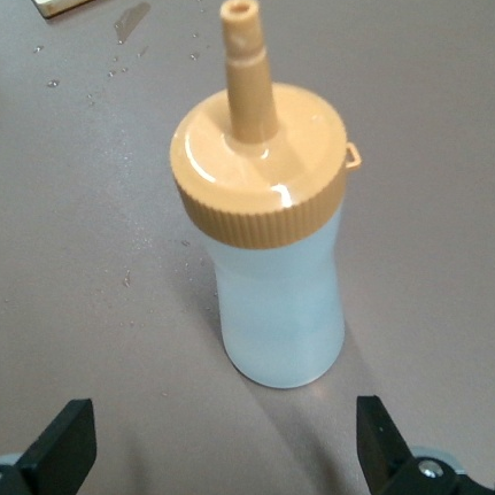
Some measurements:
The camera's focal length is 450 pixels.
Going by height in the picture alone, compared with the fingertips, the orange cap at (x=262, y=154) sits higher.
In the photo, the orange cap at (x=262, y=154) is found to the right of the gripper.
